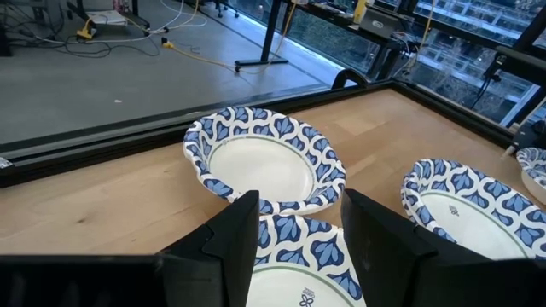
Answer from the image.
1. Please say whether the bowl at (x=254, y=150) lies to the right of the robot's hand.
Nope.
2. How far forward along the tool axis does the bowl at (x=254, y=150) sit relative to the gripper's fingertips? Reply in plain English.
Roughly 24.9 centimeters ahead of the tips.
